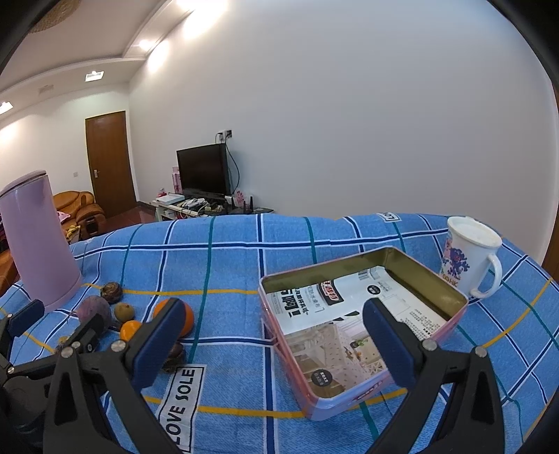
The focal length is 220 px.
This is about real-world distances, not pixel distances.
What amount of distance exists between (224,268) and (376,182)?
3.548 ft

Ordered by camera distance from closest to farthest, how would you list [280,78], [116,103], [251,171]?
[280,78] → [251,171] → [116,103]

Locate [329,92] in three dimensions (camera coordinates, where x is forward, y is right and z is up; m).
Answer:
(1.026, 0.341, 0.874)

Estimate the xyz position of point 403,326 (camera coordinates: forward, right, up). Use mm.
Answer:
(72, 54, -37)

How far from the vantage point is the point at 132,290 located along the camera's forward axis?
27.3 cm

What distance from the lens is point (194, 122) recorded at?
1.882m

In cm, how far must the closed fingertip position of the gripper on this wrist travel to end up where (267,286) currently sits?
10.3

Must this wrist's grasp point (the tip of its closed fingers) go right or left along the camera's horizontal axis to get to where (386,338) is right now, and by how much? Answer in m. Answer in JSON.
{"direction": "right", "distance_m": 0.047}

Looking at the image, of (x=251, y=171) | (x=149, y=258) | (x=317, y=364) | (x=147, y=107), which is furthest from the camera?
(x=147, y=107)

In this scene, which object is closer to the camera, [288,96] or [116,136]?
[288,96]

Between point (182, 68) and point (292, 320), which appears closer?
point (292, 320)

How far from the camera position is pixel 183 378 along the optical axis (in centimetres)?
15.4

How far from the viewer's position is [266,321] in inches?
8.22

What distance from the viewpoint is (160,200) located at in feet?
6.858

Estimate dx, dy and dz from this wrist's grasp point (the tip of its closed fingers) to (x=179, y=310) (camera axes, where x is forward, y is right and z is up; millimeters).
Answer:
(-37, -46, 2)

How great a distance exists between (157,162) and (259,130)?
2089 millimetres

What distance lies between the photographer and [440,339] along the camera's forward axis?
0.138 m

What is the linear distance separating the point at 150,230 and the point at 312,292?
29.0cm

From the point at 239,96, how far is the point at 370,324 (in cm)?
181.6

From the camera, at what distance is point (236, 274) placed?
29.6cm

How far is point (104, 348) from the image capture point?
0.550 ft

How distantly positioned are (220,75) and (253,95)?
485mm

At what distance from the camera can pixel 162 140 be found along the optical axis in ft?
7.914

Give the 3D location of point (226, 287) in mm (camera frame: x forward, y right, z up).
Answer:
(276, -62, -64)

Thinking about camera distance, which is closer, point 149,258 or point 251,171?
point 149,258

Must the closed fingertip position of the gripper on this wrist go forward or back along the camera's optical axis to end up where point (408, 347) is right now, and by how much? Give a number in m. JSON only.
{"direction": "back", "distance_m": 0.069}

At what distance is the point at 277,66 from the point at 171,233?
1.456 m
